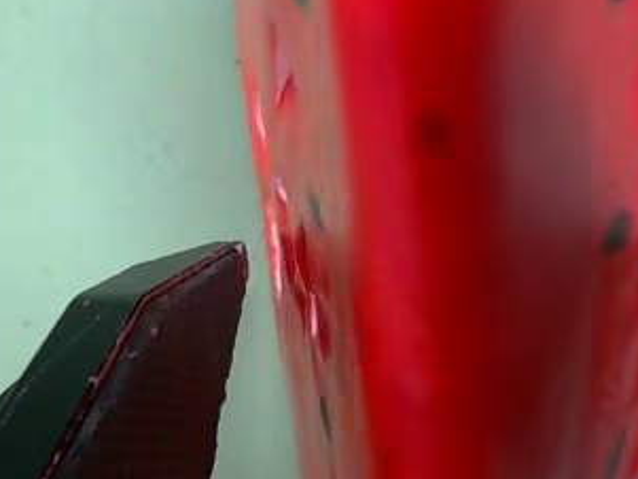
Depth to pixel <117, 107>, please. Tell me briefly.
I'd say 12.0 centimeters.
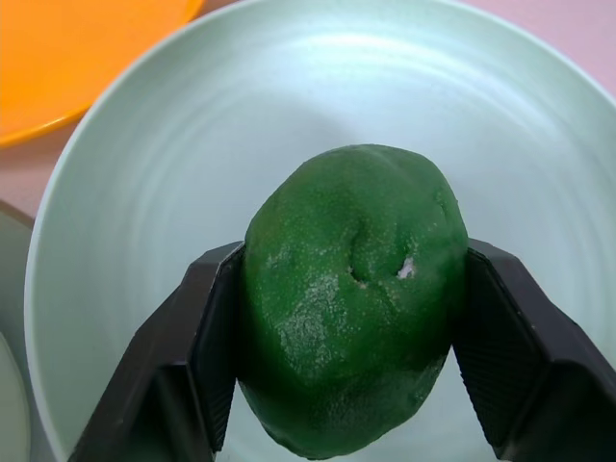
Depth to the dark-green fruit at pixel <351, 299>, please. Tell me briefly.
I'd say 6.7 centimeters.
